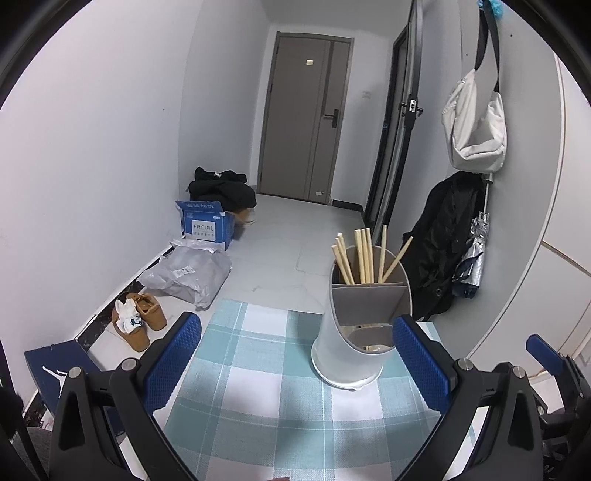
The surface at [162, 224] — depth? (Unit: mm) Roughly 1109 millimeters.
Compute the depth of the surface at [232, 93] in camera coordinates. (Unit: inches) The camera is 59.7 inches from the surface at [232, 93].
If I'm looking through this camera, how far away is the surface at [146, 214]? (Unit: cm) Depth: 95.7 centimeters.
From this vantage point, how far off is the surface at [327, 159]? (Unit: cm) Depth: 240.3 centimeters.
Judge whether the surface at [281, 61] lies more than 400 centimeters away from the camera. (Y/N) N
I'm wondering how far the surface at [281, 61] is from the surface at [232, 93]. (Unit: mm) It's about 971 millimeters.
